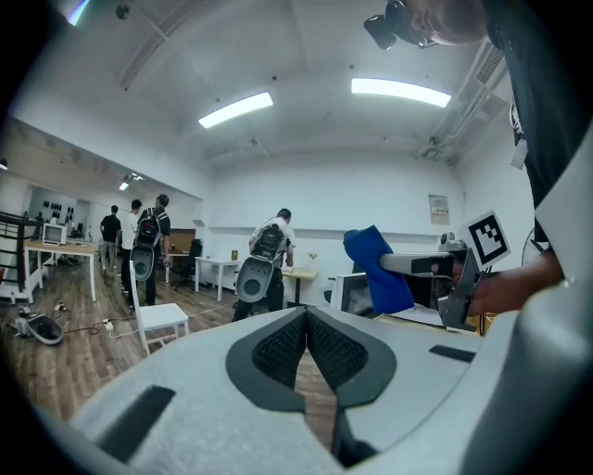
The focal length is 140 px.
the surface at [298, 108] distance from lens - 176 centimeters.
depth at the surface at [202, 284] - 311 centimeters.
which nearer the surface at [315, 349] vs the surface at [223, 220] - The surface at [315, 349].
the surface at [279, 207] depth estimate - 272 centimeters.
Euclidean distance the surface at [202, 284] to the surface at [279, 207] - 281 centimeters.
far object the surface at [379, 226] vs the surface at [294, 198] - The surface at [294, 198].
